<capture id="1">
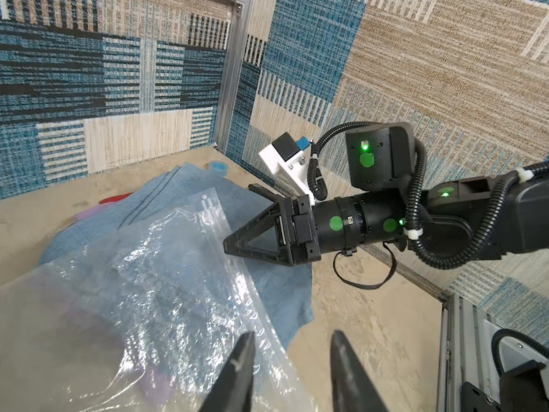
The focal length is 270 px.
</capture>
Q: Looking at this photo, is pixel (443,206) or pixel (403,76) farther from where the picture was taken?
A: That's pixel (403,76).
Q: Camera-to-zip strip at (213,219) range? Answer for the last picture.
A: 33.5 cm from the camera.
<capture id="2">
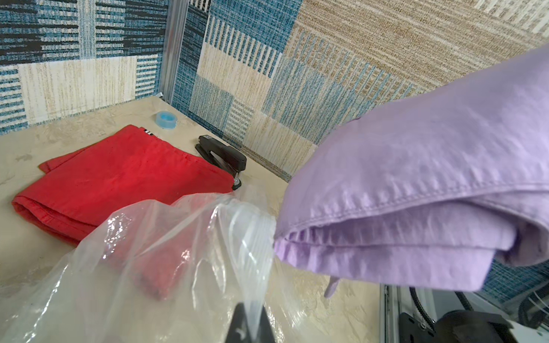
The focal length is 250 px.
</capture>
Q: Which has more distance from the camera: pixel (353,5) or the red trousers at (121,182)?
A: The more distant is pixel (353,5).
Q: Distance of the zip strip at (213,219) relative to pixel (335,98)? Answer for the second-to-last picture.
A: They're about 43.5 cm apart.
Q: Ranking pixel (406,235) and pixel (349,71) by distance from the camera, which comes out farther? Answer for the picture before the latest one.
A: Pixel (349,71) is farther.
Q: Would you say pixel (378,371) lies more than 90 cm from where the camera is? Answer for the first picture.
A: No
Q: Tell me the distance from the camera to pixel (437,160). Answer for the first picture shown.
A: 52.1 cm, roughly.
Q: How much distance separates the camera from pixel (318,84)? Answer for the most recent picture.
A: 59.7 cm, roughly.
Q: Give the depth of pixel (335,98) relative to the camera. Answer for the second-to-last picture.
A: About 61.1 cm.
